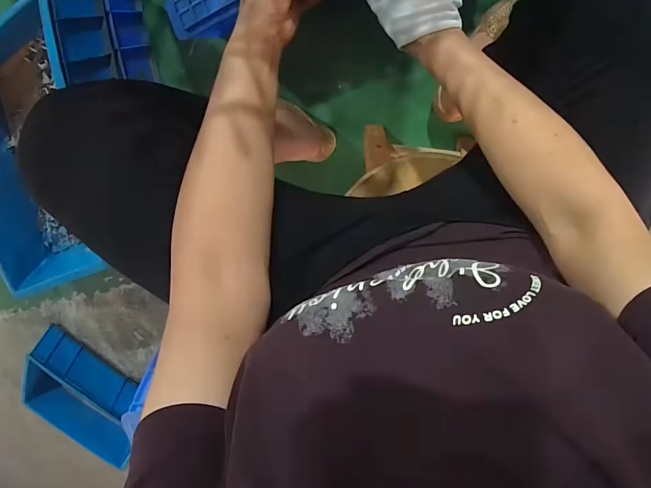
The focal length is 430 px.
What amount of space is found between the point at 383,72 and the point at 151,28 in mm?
428

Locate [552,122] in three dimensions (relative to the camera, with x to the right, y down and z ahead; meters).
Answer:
(0.169, -0.099, 0.286)

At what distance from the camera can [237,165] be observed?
33.7 cm

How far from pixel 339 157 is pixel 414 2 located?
0.41 m

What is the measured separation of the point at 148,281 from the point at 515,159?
363mm

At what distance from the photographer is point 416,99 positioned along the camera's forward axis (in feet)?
2.23

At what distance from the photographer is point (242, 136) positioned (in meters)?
0.34

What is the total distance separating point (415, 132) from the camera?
27.78 inches

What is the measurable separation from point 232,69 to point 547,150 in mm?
269

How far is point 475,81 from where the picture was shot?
315 mm

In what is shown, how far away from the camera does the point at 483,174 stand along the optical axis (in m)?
0.38

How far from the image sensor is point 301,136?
24.60 inches

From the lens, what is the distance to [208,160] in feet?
1.10

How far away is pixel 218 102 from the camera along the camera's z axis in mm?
344

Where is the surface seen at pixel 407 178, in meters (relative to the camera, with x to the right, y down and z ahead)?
(0.094, -0.077, 0.490)

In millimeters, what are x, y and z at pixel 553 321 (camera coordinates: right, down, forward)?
(105, 36, 176)
